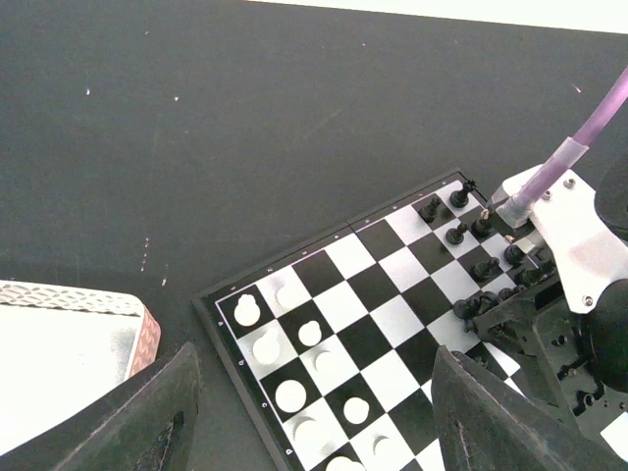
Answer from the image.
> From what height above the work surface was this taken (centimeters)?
28.8 cm
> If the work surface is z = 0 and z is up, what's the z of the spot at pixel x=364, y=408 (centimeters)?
2.0 cm
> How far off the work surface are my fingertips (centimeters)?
19.0 cm
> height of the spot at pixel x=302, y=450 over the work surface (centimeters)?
1.5 cm
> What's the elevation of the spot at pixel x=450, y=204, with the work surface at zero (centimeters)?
1.5 cm
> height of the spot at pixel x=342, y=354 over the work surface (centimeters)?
1.5 cm
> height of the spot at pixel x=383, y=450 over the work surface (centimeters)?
1.8 cm
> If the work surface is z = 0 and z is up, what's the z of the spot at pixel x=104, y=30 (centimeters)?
0.0 cm
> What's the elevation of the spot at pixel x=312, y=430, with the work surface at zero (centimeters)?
1.9 cm
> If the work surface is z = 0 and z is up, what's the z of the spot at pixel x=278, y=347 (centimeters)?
1.9 cm
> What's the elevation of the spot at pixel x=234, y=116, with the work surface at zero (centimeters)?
0.0 cm
